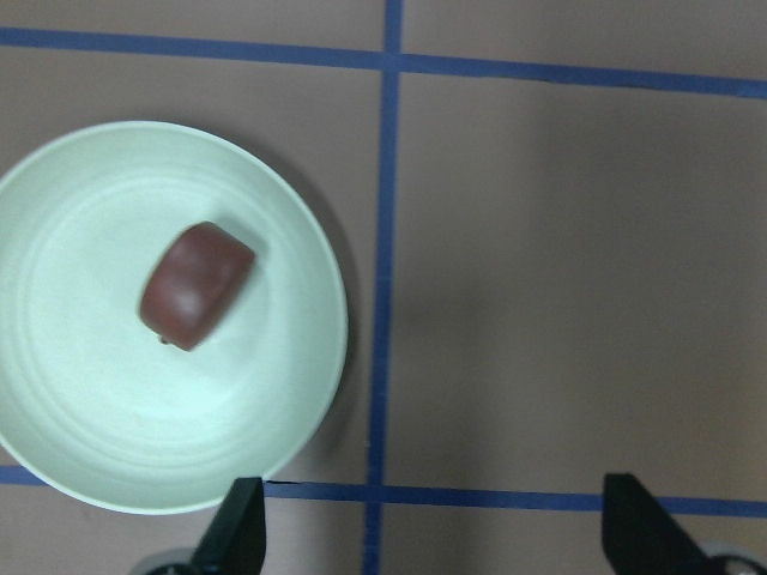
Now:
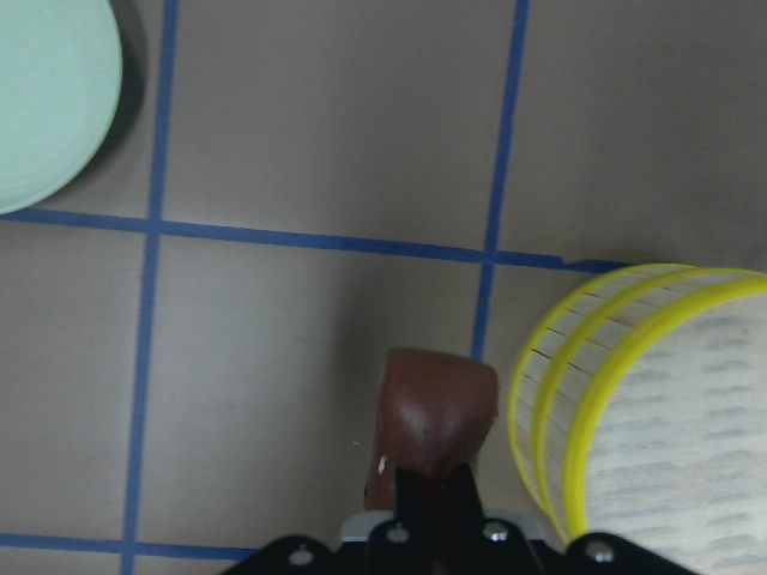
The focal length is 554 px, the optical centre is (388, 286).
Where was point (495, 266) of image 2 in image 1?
out of view
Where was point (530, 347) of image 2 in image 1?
out of view
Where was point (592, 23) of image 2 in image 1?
out of view
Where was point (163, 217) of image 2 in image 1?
[382, 480]
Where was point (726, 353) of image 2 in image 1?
out of view
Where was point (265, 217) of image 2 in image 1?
[507, 474]
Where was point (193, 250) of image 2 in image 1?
[419, 519]
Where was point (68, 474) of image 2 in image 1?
out of view
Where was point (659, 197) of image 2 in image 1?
out of view
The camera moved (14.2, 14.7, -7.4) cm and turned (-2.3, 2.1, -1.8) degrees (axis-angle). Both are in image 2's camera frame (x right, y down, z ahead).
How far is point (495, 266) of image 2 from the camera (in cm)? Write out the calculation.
Match in image 1: out of view, so can't triangulate
Depth by eye ≈ 41.1 cm
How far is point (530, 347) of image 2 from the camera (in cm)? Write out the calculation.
Match in image 1: out of view, so can't triangulate
Depth by eye ≈ 40.6 cm
